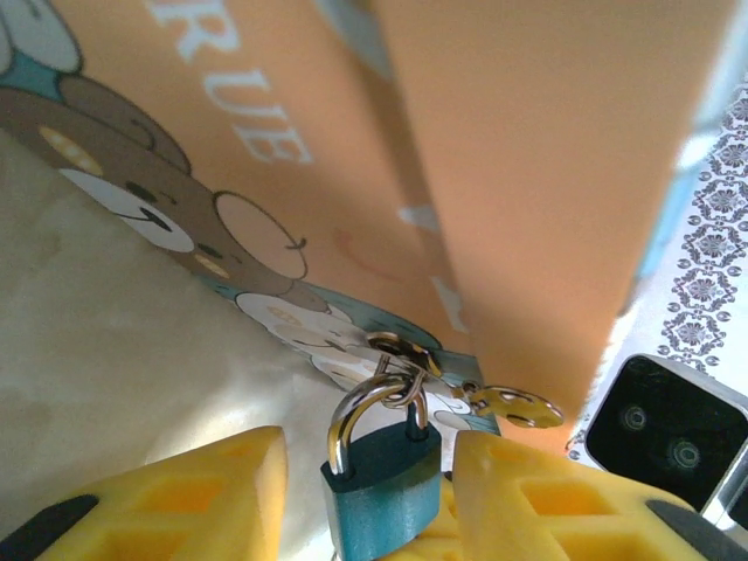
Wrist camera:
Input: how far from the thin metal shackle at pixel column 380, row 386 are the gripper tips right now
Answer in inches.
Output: 0.7
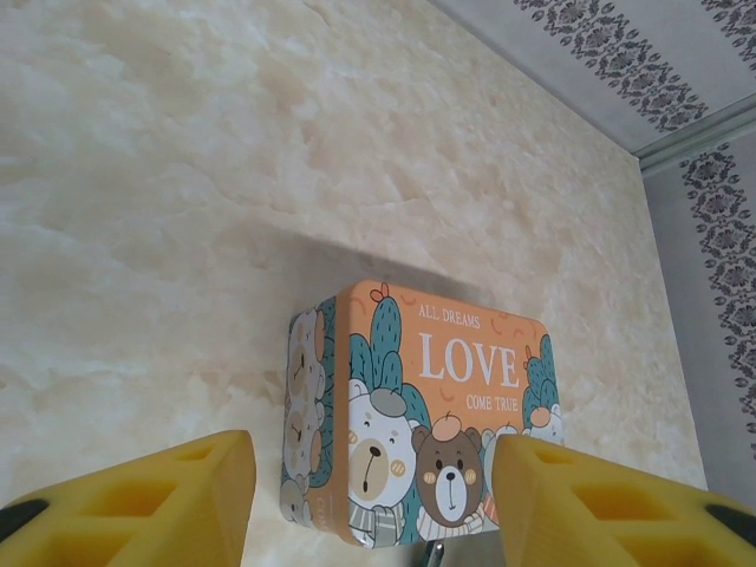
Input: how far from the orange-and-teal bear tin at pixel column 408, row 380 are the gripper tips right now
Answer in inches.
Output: 6.0
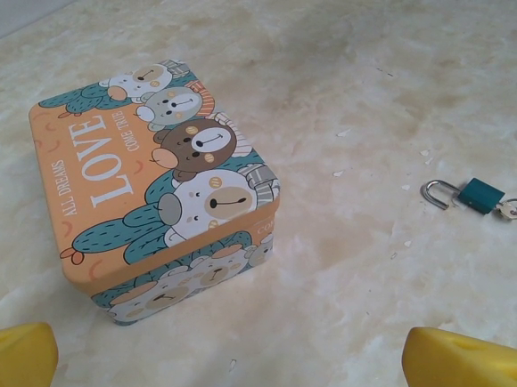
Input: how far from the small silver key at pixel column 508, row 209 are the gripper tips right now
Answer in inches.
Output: 10.9
